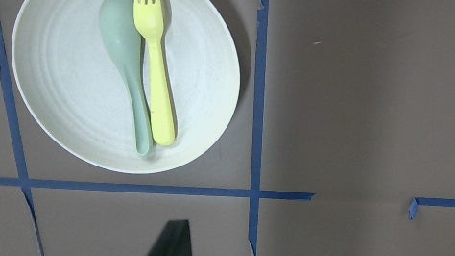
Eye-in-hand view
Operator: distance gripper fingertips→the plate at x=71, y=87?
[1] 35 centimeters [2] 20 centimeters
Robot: 1
